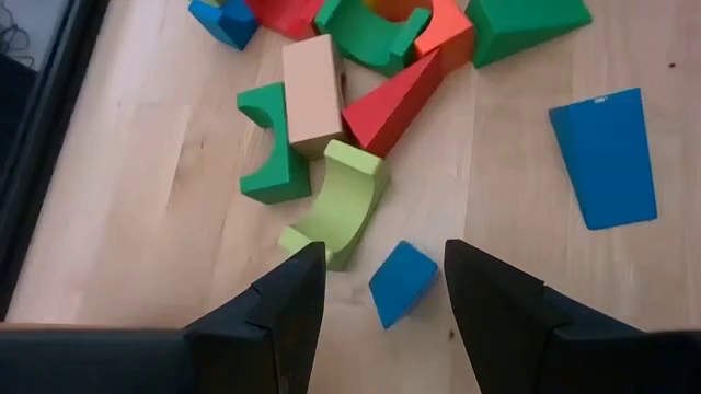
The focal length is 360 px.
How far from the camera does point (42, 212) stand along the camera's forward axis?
0.857ft

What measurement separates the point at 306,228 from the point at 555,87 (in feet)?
0.496

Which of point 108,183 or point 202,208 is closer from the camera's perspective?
point 202,208

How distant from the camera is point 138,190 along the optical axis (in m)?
0.243

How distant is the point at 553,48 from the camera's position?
191 mm

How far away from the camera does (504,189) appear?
18.1cm

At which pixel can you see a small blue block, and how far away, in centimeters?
(402, 280), 15.9 centimeters

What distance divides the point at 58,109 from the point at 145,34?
0.088 meters

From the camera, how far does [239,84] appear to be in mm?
241

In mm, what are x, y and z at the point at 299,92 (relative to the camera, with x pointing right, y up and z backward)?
(-29, 59, -192)

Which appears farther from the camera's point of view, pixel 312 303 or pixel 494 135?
pixel 494 135

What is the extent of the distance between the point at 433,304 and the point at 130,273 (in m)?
0.192

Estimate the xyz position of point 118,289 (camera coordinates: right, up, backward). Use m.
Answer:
(-0.153, -0.058, -0.229)

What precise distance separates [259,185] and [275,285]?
0.118m

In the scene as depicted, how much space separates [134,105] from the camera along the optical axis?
10.31 inches

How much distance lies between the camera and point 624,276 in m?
0.159

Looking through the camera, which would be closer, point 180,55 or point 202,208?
point 202,208

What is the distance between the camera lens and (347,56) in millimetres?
219
